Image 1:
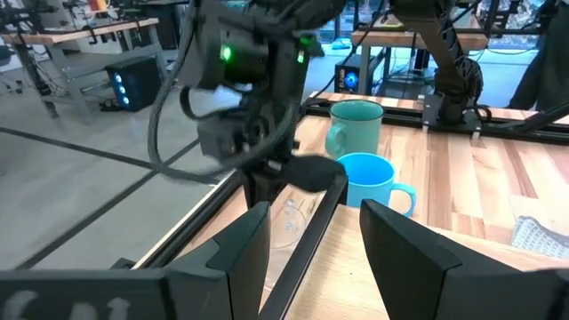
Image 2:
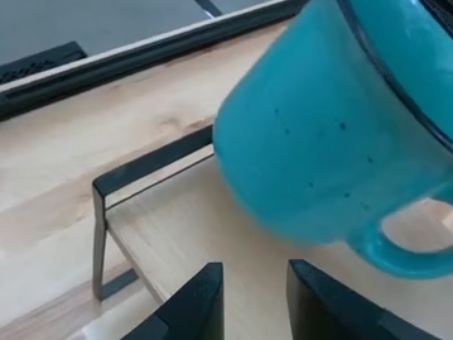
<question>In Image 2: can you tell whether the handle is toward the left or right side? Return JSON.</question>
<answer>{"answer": "right"}</answer>
